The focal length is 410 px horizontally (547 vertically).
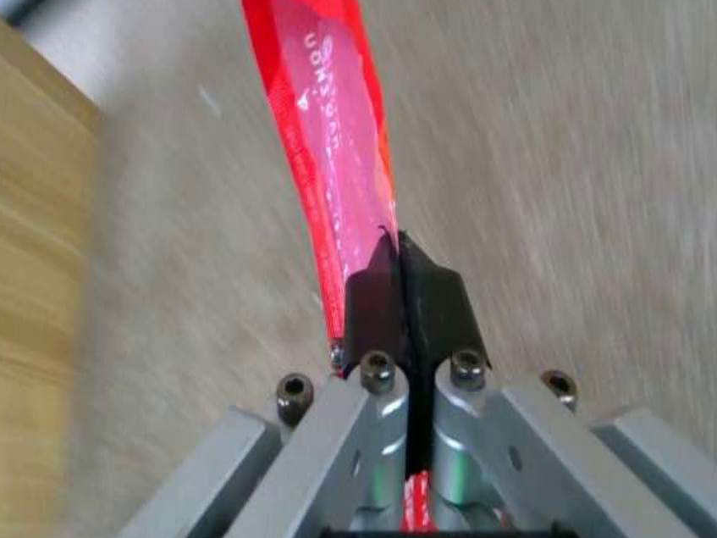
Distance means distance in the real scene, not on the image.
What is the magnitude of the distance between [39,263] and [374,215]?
0.42m

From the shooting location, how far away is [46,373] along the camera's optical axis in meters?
0.39

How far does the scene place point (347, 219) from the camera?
0.15 meters

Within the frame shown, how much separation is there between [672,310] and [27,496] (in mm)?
510

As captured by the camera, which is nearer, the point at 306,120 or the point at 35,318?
the point at 306,120

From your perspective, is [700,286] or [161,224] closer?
[700,286]

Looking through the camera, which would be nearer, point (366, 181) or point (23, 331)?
point (366, 181)

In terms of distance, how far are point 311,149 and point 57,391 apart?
15.41 inches

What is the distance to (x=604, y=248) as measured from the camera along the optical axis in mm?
260

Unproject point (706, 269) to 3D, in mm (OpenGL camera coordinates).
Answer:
(207, 0, -241)

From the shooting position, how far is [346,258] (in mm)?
151

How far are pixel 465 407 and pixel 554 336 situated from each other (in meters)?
0.19

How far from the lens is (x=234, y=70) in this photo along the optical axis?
0.42 metres

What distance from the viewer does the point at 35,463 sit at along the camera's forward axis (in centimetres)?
37.0

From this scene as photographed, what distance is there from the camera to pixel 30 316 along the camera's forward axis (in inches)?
15.45

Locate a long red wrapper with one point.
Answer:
(323, 119)

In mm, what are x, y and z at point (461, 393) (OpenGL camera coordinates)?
(24, -21, -94)

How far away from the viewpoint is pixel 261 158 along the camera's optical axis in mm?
368
